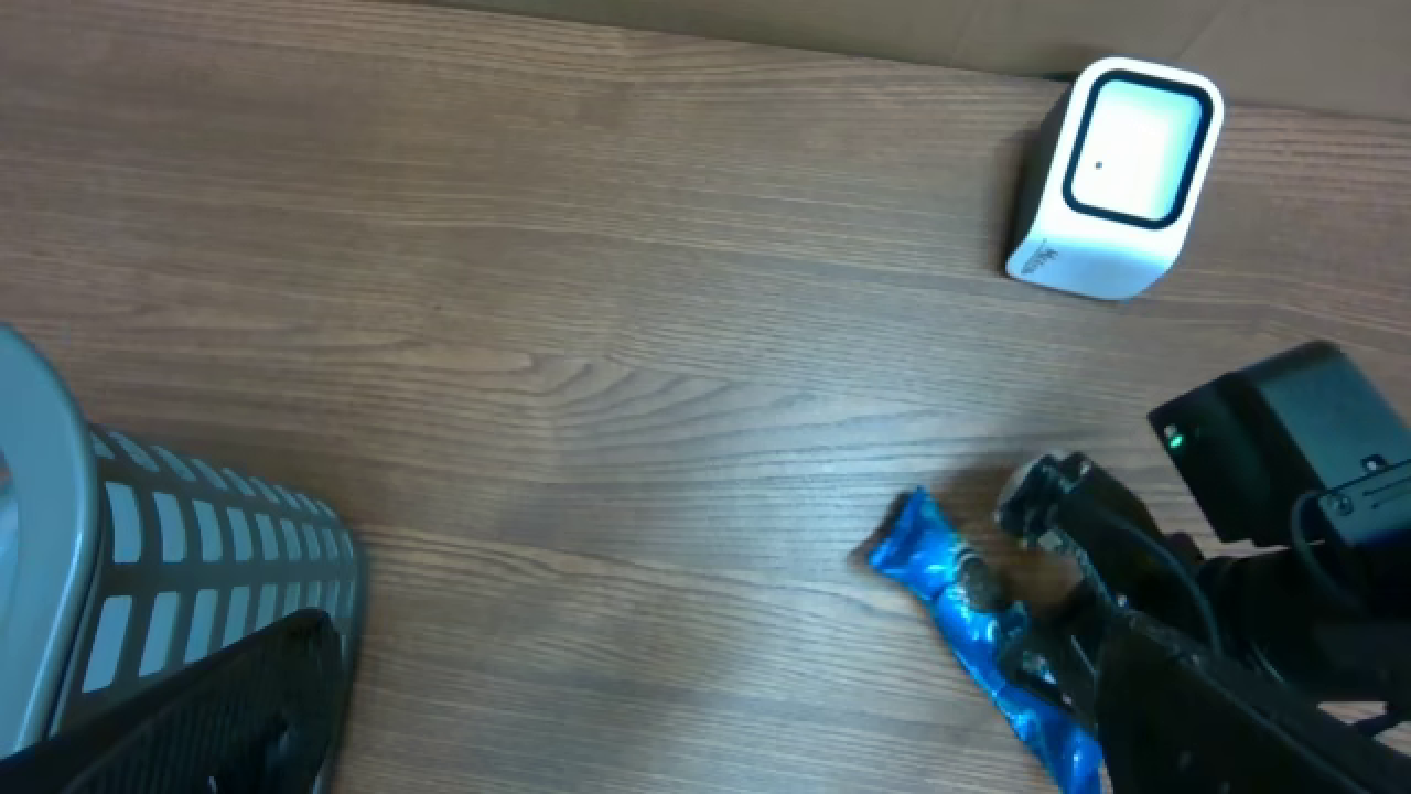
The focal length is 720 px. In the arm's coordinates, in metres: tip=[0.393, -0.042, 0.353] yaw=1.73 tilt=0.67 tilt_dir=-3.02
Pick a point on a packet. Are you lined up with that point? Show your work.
Packet: pixel (968, 618)
Going straight down, the gripper lands at: (687, 577)
Offset right in the image ~ 0.166 m
Offset up in the image ~ -0.021 m
Image right, in the arm's axes = (cos(yaw), sin(yaw)) = (cos(1.73), sin(1.73)) = (-0.159, 0.987)
Image up, in the arm's axes = (-sin(yaw), cos(yaw)) = (-0.987, -0.159)
Move = offset right * image right + offset up * image up = 0.166 * (-0.159, 0.987) + (-0.021) * (-0.987, -0.159) = (-0.006, 0.167) m
Target = tip + move = (0.393, -0.042) + (-0.006, 0.167) = (0.387, 0.125) m
Length of the move = sqrt((-0.006)**2 + 0.167**2) = 0.167 m
Lined up (within 0.02 m)? 0.167 >= 0.02, so no
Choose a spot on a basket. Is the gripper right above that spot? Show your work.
Basket: pixel (179, 576)
Going straight down, the gripper lands at: (687, 577)
Offset right in the image ~ -0.181 m
Offset up in the image ~ 0.003 m
Image right, in the arm's axes = (cos(yaw), sin(yaw)) = (cos(1.73), sin(1.73)) = (-0.159, 0.987)
Image up, in the arm's axes = (-sin(yaw), cos(yaw)) = (-0.987, -0.159)
Move = offset right * image right + offset up * image up = -0.181 * (-0.159, 0.987) + 0.003 * (-0.987, -0.159) = (0.026, -0.179) m
Target = tip + move = (0.393, -0.042) + (0.026, -0.179) = (0.419, -0.221) m
Length of the move = sqrt(0.026**2 + (-0.179)**2) = 0.181 m
Lined up (within 0.02 m)? 0.181 >= 0.02, so no
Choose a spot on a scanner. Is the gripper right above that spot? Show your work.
Scanner: pixel (1114, 179)
Going straight down, the gripper lands at: (687, 577)
Offset right in the image ~ 0.248 m
Offset up in the image ~ 0.235 m
Image right, in the arm's axes = (cos(yaw), sin(yaw)) = (cos(1.73), sin(1.73)) = (-0.159, 0.987)
Image up, in the arm's axes = (-sin(yaw), cos(yaw)) = (-0.987, -0.159)
Move = offset right * image right + offset up * image up = 0.248 * (-0.159, 0.987) + 0.235 * (-0.987, -0.159) = (-0.271, 0.207) m
Target = tip + move = (0.393, -0.042) + (-0.271, 0.207) = (0.122, 0.165) m
Length of the move = sqrt((-0.271)**2 + 0.207**2) = 0.341 m
Lined up (within 0.02 m)? 0.341 >= 0.02, so no
